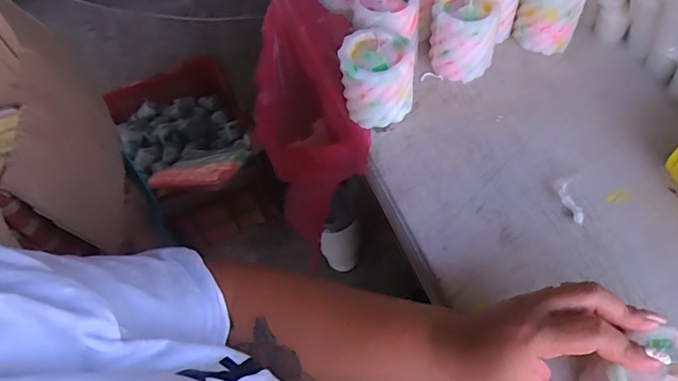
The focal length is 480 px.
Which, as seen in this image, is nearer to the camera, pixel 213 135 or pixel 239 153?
pixel 239 153

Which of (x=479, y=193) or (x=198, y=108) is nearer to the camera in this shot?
(x=479, y=193)

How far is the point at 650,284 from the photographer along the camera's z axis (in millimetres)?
364

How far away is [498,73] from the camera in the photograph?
1.660 ft

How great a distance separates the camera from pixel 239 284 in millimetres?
360

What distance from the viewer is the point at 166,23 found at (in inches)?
74.17

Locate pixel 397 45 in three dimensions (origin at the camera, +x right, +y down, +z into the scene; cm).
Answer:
(5.7, -13.7, 44.7)

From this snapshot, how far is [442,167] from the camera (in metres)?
0.444

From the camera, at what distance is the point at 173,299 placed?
1.035 feet

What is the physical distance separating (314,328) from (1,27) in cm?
49.2

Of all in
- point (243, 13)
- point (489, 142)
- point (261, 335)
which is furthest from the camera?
point (243, 13)

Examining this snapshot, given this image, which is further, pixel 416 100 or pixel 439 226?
pixel 416 100

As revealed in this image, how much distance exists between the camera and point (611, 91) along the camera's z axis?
18.95 inches

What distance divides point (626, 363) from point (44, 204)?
0.491 meters

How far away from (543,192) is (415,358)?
19.9 centimetres

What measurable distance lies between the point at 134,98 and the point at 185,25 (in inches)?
29.23

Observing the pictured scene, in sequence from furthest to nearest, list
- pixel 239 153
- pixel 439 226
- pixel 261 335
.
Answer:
pixel 239 153 > pixel 439 226 > pixel 261 335

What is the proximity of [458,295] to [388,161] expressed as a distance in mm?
145

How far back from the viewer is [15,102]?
69.7 centimetres

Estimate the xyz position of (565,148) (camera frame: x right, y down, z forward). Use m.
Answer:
(0.220, -0.041, 0.435)

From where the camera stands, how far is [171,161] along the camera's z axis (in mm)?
1137

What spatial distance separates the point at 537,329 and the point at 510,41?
37.8 centimetres

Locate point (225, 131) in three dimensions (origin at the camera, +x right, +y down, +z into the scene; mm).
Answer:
(-263, -141, 1196)
